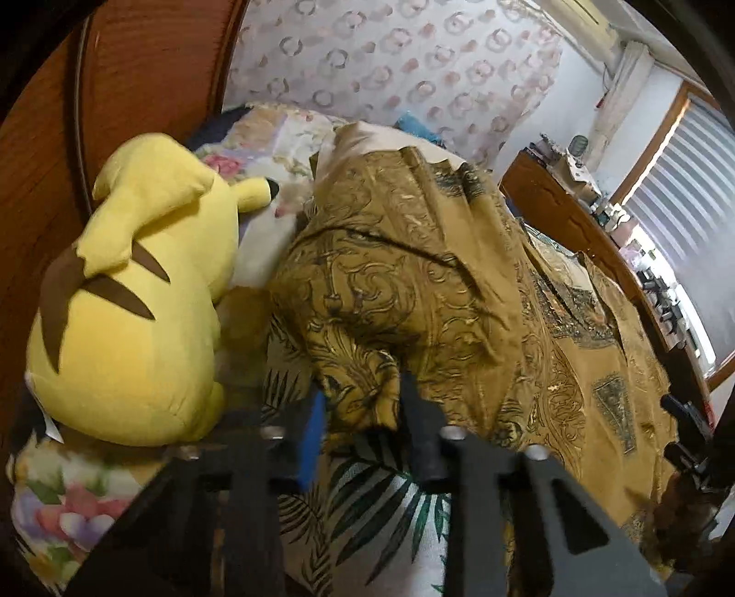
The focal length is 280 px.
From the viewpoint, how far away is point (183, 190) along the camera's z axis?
0.234 m

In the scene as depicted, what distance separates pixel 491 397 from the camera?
117mm

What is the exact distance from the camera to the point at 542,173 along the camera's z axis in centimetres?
159.9

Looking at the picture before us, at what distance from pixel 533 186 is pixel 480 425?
7.168 feet

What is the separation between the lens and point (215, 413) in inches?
10.68

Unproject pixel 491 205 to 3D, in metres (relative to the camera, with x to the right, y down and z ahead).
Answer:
(0.092, -0.072, 0.183)

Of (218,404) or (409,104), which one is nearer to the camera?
(218,404)

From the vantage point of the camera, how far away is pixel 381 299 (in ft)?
0.375

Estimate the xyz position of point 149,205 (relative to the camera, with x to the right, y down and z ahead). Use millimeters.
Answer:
(-209, -96, 204)

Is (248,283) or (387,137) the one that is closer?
(387,137)

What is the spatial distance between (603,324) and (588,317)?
0.039 m

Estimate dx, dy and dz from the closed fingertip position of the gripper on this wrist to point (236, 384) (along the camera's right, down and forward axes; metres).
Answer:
(-0.158, 0.064, 0.183)

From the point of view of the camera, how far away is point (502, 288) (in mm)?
146

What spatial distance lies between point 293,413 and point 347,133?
239 mm

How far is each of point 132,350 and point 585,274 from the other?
21.84 inches

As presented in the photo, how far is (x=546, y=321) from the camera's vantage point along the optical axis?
186 mm

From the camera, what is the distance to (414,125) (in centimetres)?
162.0

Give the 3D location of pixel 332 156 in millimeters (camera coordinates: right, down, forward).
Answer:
(-27, -125, 215)

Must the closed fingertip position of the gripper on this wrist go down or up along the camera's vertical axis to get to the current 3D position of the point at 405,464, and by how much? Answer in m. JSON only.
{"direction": "down", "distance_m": 0.029}

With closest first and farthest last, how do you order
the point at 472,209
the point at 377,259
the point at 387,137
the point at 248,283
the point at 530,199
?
1. the point at 377,259
2. the point at 472,209
3. the point at 387,137
4. the point at 248,283
5. the point at 530,199

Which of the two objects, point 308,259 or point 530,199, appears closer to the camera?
point 308,259

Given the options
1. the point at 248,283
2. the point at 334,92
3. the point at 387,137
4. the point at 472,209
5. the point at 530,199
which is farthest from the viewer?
the point at 530,199

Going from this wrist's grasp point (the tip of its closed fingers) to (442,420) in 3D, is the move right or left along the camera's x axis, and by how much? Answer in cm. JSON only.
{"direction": "right", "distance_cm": 2.4}

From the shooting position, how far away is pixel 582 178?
1.287 meters

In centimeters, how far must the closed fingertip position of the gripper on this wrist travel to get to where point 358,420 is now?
3.8

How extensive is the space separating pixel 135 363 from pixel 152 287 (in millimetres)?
77
